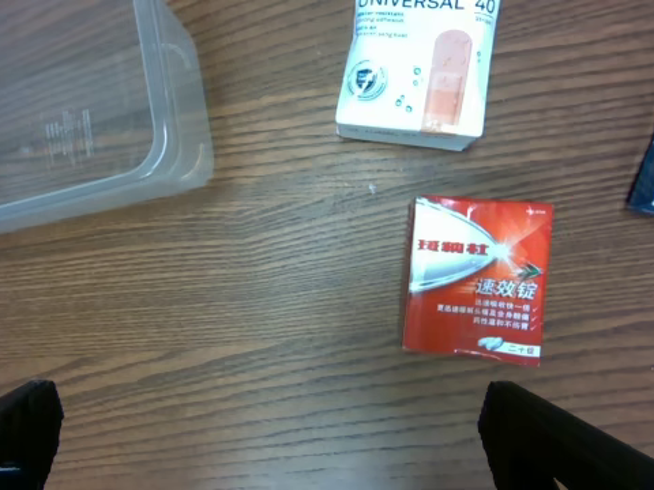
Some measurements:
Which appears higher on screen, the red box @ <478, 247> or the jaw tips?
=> the red box @ <478, 247>
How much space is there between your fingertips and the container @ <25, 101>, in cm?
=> 34.0 cm
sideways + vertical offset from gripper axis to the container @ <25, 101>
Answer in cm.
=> 18.7 cm to the left, 3.0 cm up
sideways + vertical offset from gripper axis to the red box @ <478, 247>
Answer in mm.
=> 114 mm to the right, 29 mm down
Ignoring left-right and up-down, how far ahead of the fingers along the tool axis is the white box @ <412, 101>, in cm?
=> 17.7 cm
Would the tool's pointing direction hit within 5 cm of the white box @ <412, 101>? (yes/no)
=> no
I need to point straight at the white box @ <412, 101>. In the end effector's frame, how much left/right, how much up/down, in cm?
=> 7.9 cm to the right, 4.2 cm up
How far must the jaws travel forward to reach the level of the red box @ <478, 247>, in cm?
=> 14.3 cm
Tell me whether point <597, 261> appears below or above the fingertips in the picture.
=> above
